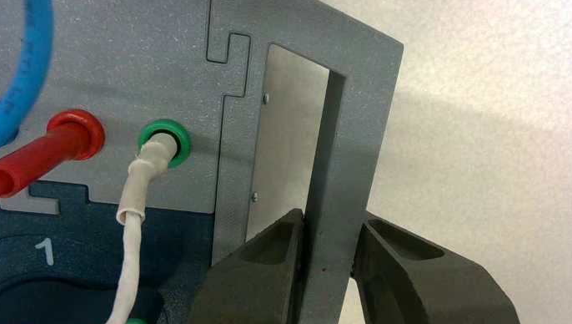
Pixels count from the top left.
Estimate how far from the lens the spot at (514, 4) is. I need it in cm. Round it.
Roughly 17 cm
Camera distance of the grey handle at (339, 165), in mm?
Roughly 106 mm
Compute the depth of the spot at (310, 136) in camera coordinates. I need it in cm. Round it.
Roughly 20 cm
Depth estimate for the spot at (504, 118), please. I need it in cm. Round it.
Roughly 20 cm
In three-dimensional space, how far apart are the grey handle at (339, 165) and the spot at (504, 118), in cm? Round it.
Roughly 14 cm
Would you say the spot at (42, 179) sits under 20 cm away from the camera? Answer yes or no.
Yes
